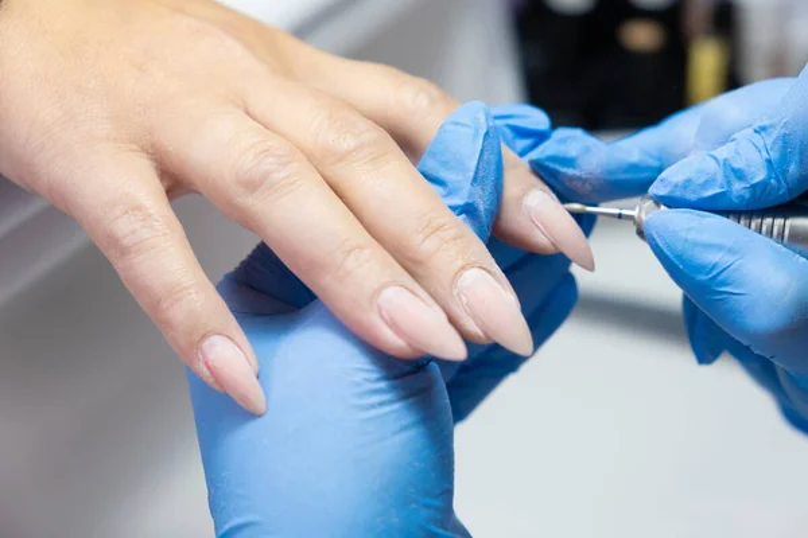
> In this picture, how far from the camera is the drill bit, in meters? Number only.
0.254
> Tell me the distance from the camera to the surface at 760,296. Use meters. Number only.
0.230
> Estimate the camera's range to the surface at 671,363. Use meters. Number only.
0.291
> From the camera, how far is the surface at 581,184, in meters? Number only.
0.262
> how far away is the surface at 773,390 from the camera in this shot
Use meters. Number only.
0.279
